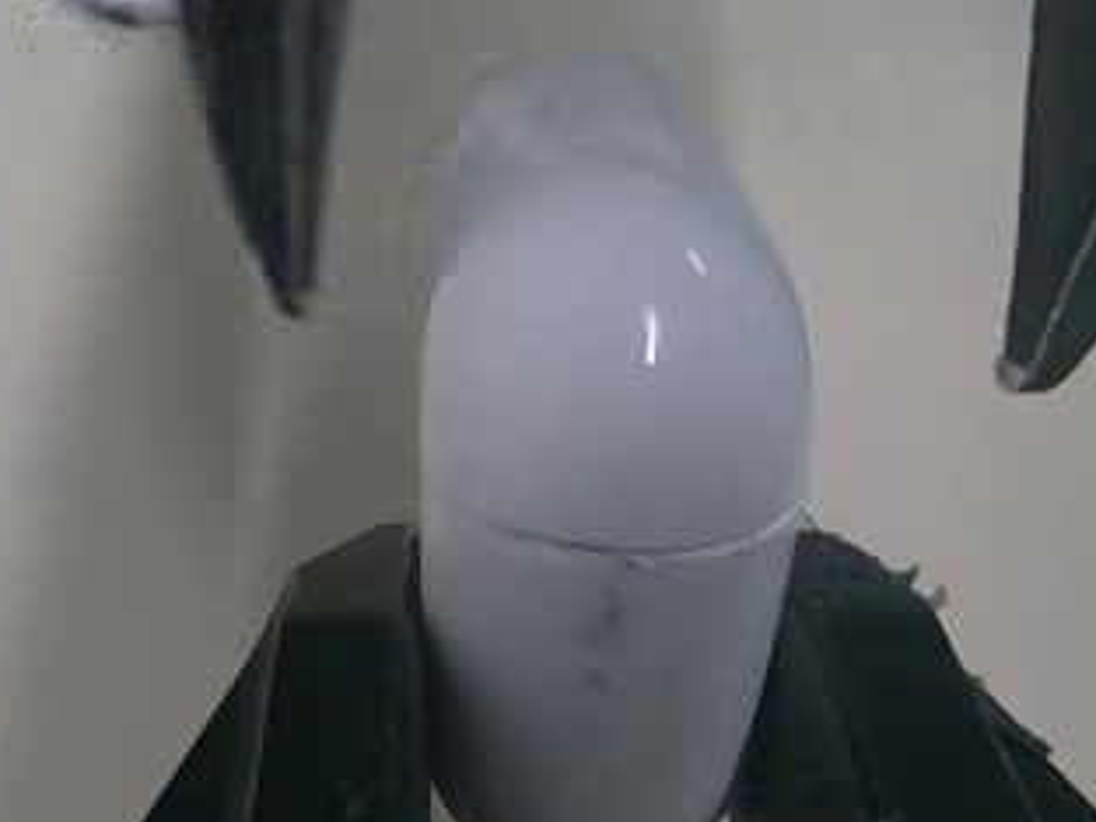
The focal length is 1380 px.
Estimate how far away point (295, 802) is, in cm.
6.4
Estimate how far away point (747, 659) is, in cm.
7.2
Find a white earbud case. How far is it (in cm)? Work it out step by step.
Pixel: (607, 512)
Edge pixels: (421, 472), (807, 472)
Span in the image = 807 - 421 = 386 px
Real span: about 2.0 cm
Distance from the camera = focal length * real span / span in the image = 1380 * 2.0 / 386 = 7.2 cm
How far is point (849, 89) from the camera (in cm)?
21.5
